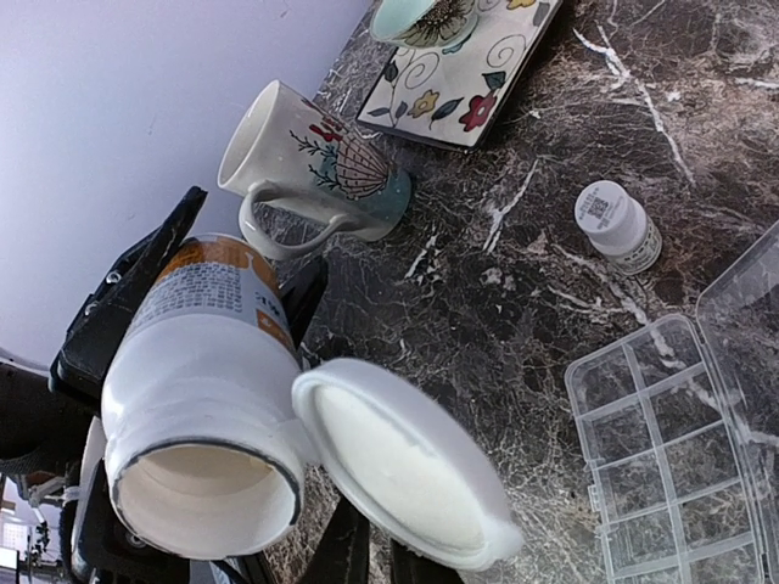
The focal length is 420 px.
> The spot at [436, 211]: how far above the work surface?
0.0cm
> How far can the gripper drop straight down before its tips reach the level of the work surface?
12.8cm
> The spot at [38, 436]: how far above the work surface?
21.5cm
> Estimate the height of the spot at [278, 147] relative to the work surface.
12.2cm
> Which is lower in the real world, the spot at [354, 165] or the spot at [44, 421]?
the spot at [354, 165]
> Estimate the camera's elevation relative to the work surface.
20.0cm
